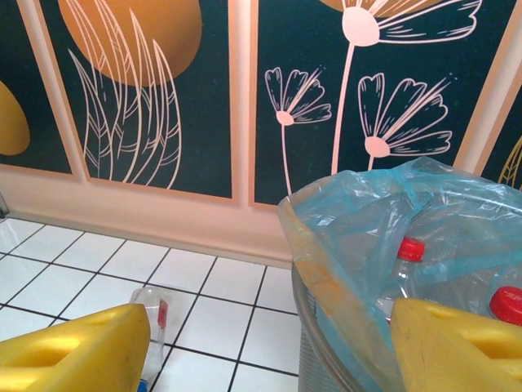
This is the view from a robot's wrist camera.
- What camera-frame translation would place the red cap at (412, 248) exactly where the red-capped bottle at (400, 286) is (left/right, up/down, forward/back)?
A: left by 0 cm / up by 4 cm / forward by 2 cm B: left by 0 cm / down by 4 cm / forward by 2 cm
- B
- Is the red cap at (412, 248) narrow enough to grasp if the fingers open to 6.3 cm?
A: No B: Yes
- B
